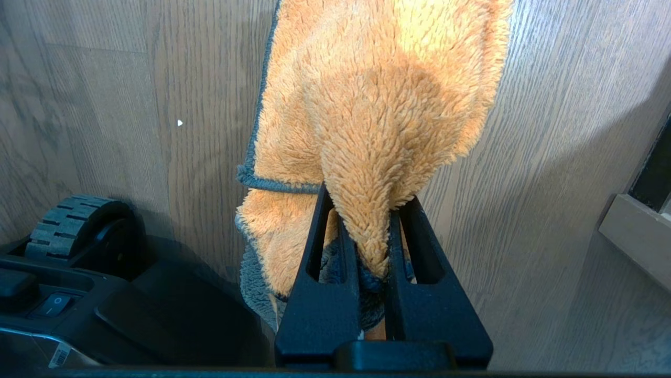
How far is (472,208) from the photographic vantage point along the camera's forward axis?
1.541ft

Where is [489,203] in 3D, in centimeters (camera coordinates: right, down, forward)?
(21.6, 2.1, 46.5)

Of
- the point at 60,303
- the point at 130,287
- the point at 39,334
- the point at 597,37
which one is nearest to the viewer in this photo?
the point at 39,334

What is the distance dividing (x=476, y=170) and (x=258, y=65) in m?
0.311

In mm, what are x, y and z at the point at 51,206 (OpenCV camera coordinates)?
(-428, 28, 501)

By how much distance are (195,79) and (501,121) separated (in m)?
0.386

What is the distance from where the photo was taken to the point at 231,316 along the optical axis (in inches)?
18.94

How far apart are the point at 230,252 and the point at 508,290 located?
1.449 feet

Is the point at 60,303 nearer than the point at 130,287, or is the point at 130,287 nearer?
the point at 60,303

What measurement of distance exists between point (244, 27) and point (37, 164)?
0.364 meters

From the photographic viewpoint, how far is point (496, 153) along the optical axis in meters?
0.436

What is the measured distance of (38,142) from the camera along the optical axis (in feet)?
1.509

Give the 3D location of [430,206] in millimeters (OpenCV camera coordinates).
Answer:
(135, 25, 470)

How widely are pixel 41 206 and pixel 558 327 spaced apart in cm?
84.8

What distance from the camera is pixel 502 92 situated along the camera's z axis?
404 millimetres

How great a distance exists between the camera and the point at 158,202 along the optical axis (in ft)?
1.597

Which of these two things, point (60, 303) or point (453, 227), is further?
point (453, 227)

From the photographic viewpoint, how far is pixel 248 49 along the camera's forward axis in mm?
397

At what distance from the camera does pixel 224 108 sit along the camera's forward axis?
42.7 cm

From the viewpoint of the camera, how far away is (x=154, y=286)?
408 mm

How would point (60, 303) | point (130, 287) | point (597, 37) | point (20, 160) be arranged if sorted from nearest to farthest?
point (60, 303)
point (130, 287)
point (597, 37)
point (20, 160)

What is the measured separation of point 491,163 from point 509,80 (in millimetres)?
106

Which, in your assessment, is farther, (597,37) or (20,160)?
(20,160)
